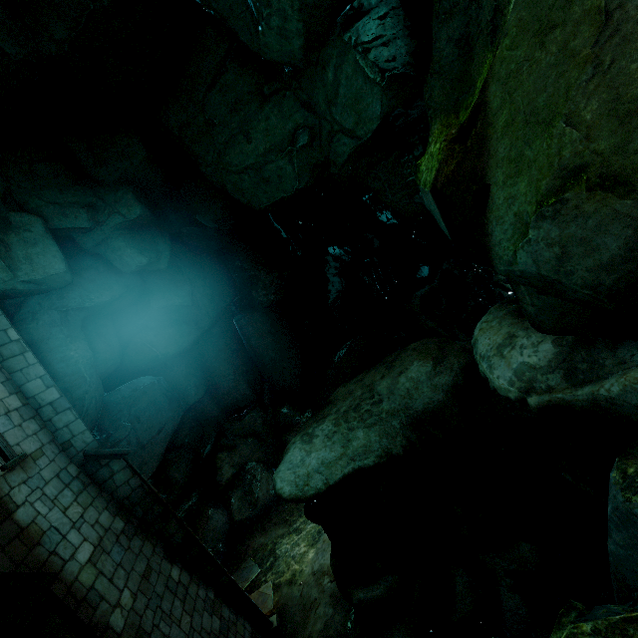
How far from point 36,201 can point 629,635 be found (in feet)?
40.6

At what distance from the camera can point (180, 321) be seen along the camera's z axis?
15.1 meters

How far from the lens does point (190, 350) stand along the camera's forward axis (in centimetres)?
1619

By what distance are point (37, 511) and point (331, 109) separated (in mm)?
10014

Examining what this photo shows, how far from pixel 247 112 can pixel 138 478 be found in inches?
390

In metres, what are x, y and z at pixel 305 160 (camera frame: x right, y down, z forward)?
(-0.35, -4.08, 8.23)

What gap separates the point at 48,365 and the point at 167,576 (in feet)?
20.6

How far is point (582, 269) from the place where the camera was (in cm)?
282

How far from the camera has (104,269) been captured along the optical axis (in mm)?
10852

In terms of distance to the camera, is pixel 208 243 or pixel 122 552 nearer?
pixel 122 552

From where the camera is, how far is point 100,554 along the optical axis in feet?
21.7

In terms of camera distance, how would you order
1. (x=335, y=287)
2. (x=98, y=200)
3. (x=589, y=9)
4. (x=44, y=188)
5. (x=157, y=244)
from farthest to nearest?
(x=335, y=287)
(x=157, y=244)
(x=98, y=200)
(x=44, y=188)
(x=589, y=9)

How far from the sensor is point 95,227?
949 centimetres

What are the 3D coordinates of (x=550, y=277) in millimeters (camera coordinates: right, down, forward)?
(2231, -398, 3070)

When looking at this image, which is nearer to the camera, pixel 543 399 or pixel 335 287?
pixel 543 399

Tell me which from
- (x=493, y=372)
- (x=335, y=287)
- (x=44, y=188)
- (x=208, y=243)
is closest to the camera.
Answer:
(x=493, y=372)

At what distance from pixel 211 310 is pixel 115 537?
392 inches

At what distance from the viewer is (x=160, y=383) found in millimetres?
14938

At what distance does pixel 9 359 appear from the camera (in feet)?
24.0

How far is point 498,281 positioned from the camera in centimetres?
2339

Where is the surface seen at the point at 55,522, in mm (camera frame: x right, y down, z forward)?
(-5166, 3994, 6250)

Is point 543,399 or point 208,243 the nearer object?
point 543,399

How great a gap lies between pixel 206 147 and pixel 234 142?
1.07m
